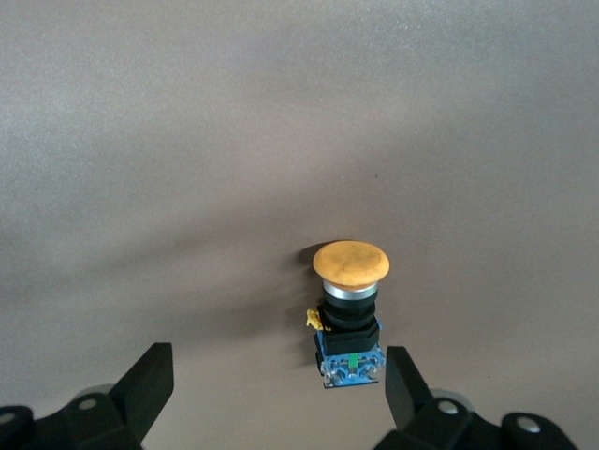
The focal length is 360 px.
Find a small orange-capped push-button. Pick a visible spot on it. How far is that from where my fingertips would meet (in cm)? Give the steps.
Where the fingertips would meet: at (279, 366), depth ≈ 16.4 cm
Small orange-capped push-button: at (352, 264), depth ≈ 18.0 cm
Ahead = object depth − fingertip depth = 18.0 − 16.4 = 1.6 cm
Right of the fingertips ≈ 3.5 cm
Down from the fingertips ≈ -4.5 cm
Total distance = √(ahead² + right² + down²) = √(1.6² + 3.5² + (-4.5)²) = 5.9 cm
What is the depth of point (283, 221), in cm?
19.5
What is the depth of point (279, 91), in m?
0.17
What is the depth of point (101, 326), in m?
0.20
